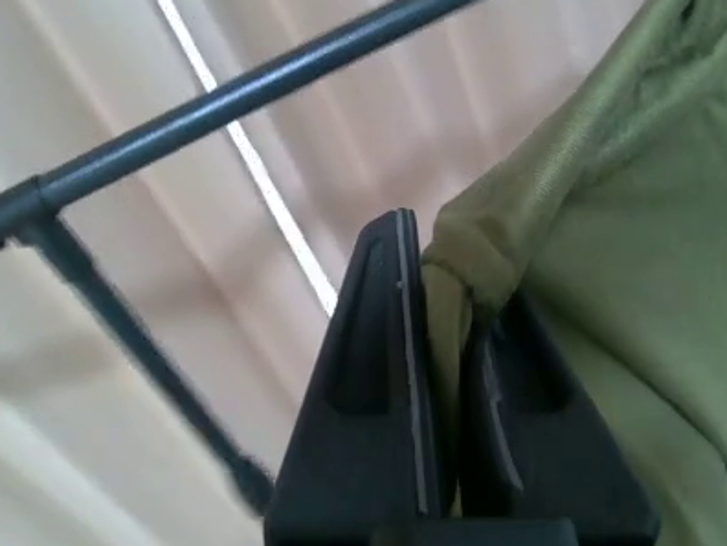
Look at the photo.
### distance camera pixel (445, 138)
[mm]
~680 millimeters

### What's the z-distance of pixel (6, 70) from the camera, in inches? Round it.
~23 inches

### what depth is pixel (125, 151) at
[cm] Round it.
~34 centimeters

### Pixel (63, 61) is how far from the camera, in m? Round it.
~0.59 meters

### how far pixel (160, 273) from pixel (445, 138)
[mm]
~364 millimeters

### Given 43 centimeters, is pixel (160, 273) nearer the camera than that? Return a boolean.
false

